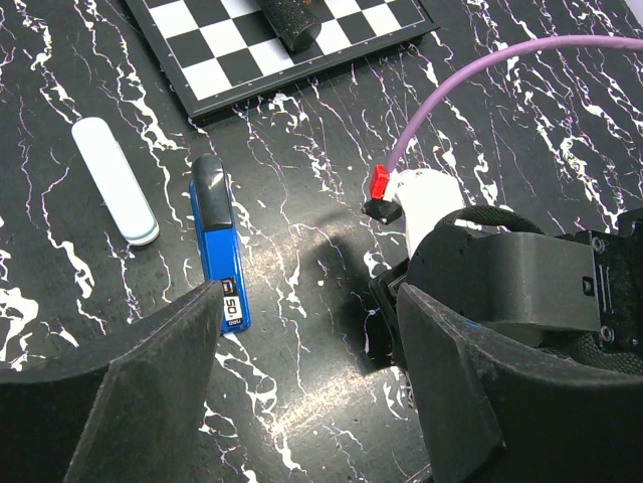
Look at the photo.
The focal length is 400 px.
- How far laterally do the gripper fingers have to travel to be aligned with the checkerboard near (x=222, y=55)? Say it as you would aloud.
- left nine centimetres
- How much does the wrist need to advance for the fingertips to be even with the checkerboard near (x=222, y=55)? Say it as you would aloud.
- thirty-one centimetres
